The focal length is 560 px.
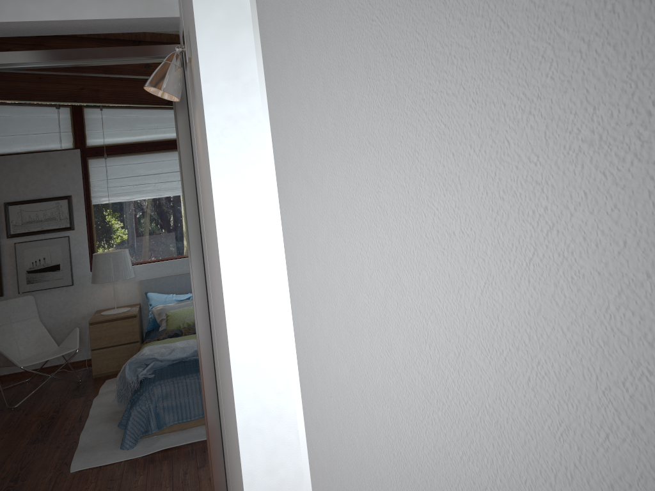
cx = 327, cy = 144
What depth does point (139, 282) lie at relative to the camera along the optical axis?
586cm

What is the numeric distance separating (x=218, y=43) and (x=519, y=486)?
1.43 metres

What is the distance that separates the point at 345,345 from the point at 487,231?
9.2 inches

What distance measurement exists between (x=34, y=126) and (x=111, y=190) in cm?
104

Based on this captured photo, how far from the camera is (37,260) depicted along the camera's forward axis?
5.60 meters

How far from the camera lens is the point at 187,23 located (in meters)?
1.81

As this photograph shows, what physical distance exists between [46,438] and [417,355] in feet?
14.6

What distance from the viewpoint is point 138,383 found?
399cm

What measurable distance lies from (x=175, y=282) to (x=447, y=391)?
6.06 metres

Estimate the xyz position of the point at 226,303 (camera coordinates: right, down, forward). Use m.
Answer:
(-0.26, 0.41, 1.45)

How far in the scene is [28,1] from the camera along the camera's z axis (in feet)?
6.86

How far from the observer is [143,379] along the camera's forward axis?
156 inches

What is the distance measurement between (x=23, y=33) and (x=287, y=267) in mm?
2067

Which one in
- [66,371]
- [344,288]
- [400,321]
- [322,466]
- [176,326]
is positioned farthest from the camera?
[66,371]

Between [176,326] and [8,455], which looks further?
[176,326]

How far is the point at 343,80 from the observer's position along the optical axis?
14.0 inches

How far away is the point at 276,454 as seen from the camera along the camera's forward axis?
4.73ft

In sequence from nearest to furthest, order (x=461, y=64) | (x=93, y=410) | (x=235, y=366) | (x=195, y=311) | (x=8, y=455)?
(x=461, y=64), (x=235, y=366), (x=195, y=311), (x=8, y=455), (x=93, y=410)

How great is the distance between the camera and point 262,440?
1.44 meters

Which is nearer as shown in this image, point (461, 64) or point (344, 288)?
point (461, 64)

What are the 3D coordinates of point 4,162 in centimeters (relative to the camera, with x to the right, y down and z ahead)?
(-327, 19, 565)

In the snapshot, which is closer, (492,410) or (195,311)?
(492,410)

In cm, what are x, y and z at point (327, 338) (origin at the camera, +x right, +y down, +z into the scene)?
(0, 16, 46)
